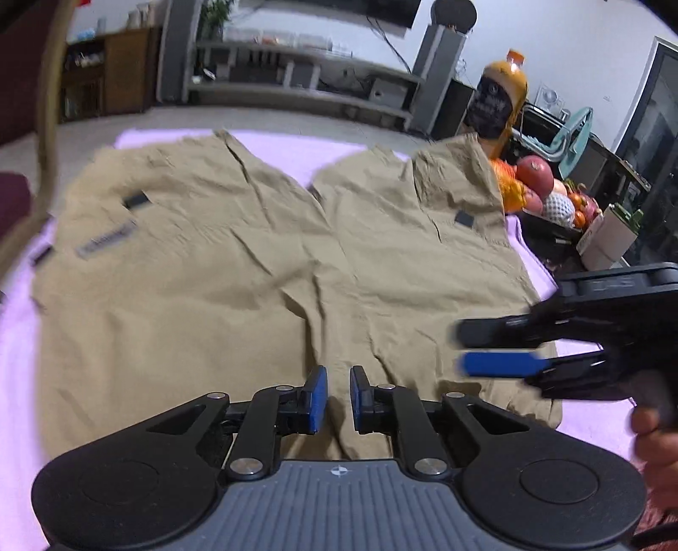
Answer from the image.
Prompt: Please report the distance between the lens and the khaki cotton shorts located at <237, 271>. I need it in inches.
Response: ~9.2 inches

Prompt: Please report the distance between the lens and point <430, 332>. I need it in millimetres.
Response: ~243 millimetres

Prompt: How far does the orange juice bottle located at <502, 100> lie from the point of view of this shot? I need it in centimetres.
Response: ~37.9 centimetres

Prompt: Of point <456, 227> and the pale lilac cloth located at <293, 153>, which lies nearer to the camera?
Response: point <456, 227>

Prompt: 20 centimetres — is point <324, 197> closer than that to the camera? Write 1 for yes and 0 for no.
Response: 0

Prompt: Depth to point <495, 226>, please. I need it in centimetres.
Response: ~39.7 centimetres

